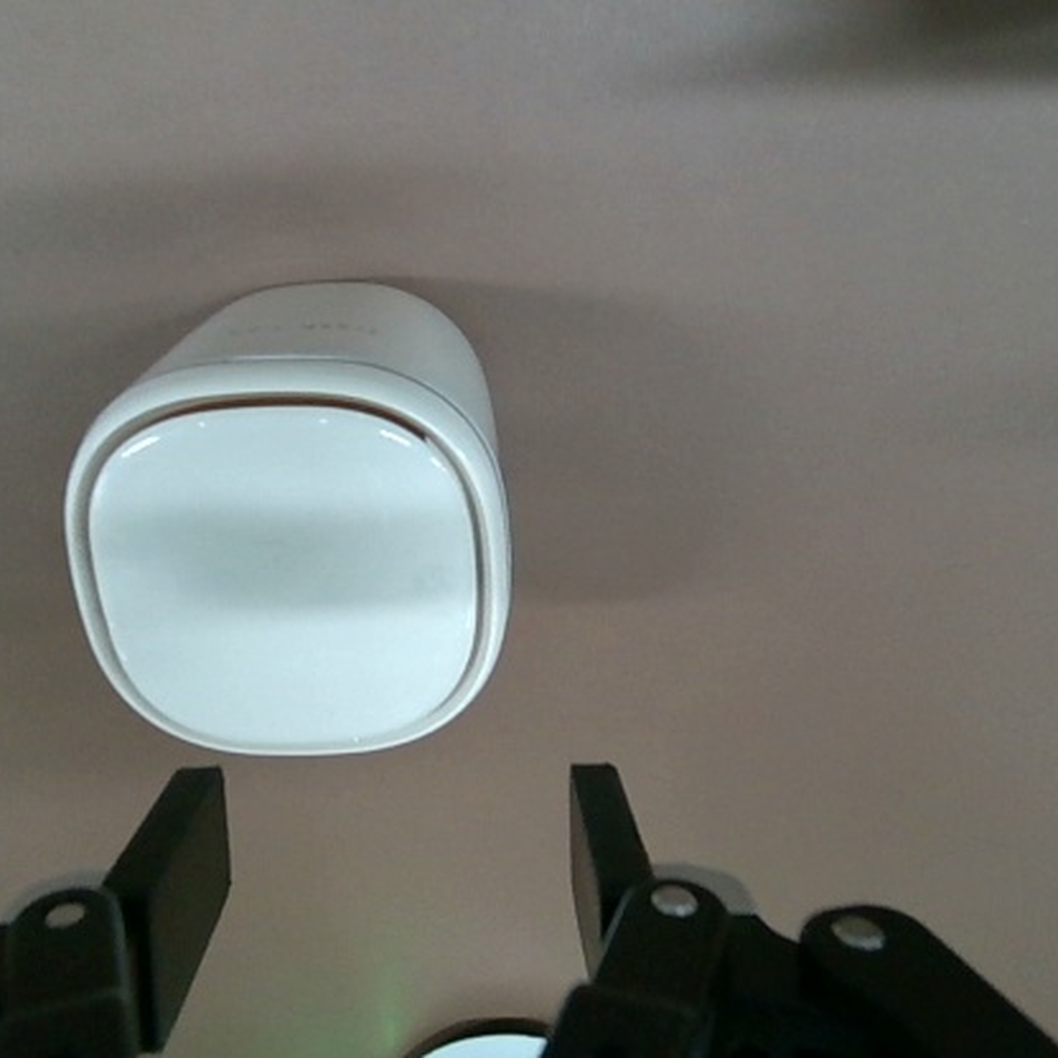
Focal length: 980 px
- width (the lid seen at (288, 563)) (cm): 12
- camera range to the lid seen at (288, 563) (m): 0.29
